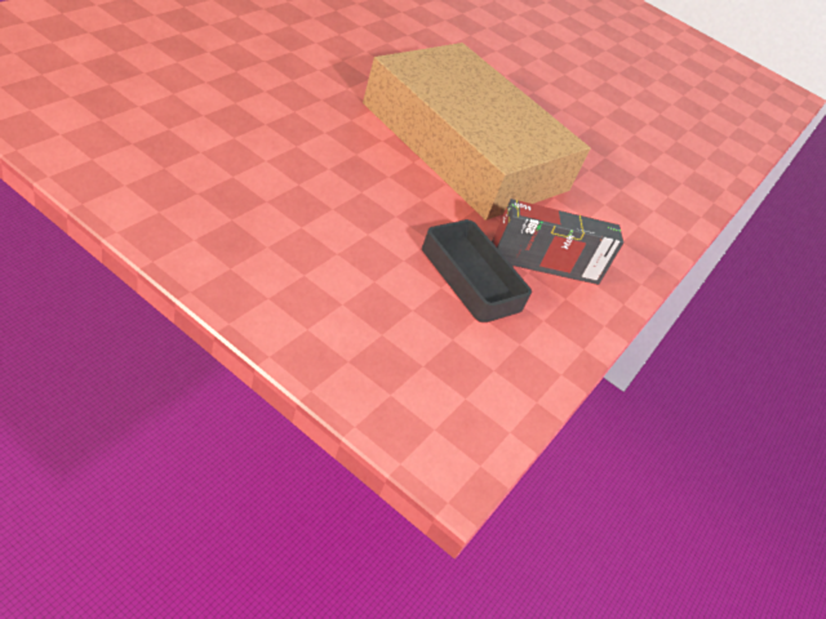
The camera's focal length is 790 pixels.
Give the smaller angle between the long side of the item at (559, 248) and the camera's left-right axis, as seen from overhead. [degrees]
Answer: 2
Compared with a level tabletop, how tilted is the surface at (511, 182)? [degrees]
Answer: 90
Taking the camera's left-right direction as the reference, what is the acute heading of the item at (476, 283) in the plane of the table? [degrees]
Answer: 58
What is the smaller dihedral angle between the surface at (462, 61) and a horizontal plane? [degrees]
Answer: 0
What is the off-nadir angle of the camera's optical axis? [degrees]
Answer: 46
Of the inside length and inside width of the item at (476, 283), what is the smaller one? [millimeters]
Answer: 51
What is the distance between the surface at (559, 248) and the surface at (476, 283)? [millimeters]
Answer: 92
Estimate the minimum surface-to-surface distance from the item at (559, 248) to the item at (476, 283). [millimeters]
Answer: 6
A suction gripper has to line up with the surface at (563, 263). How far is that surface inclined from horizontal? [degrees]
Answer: 90
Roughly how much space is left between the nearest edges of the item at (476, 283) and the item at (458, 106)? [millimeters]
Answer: 43
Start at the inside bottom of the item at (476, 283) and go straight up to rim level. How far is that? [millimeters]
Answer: 20
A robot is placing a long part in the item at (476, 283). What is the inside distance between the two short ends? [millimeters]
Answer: 103
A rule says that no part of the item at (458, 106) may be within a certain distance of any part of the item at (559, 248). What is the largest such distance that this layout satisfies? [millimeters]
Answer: 36
